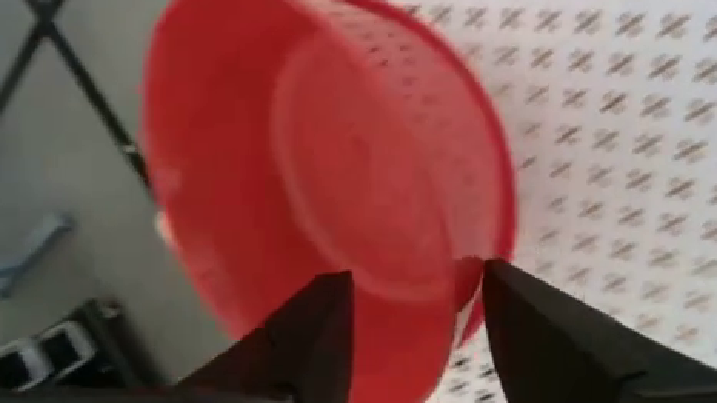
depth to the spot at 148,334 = 168.5 centimetres
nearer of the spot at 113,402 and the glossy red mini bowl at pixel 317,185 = the spot at 113,402
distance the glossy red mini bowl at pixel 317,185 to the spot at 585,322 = 11.2 centimetres
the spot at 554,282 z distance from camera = 16.6 centimetres
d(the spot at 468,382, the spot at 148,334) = 171.3 centimetres
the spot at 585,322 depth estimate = 7.4 centimetres
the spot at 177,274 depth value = 155.5 centimetres
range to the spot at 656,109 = 14.2 centimetres
